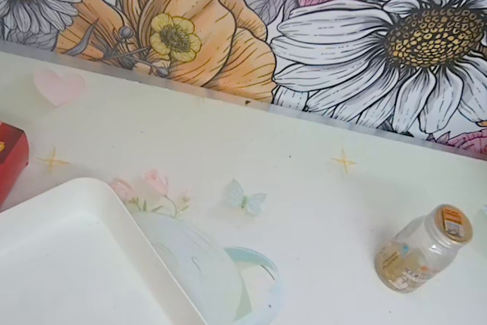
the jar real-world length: 101mm
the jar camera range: 438mm
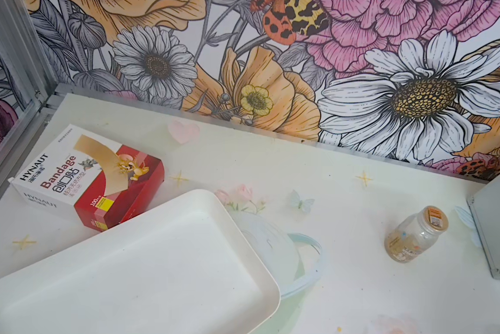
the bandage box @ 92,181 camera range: 363mm
